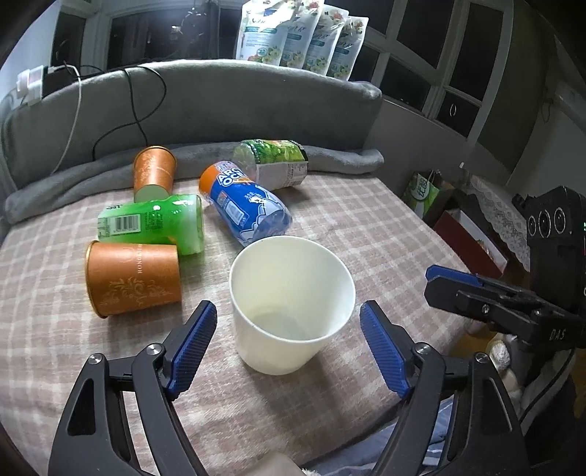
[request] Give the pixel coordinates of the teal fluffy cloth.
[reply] Teal fluffy cloth not visible.
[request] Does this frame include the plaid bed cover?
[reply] Yes.
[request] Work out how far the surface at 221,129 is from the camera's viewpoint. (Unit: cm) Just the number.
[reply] 34.9
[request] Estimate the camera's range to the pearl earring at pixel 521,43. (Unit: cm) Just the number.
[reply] Not in frame.
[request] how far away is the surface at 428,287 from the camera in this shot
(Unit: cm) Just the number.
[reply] 10.7
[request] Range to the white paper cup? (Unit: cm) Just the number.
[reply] 18.5
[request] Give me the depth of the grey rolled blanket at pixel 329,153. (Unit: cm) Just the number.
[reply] 41.5
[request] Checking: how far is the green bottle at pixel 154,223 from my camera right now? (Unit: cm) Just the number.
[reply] 19.0
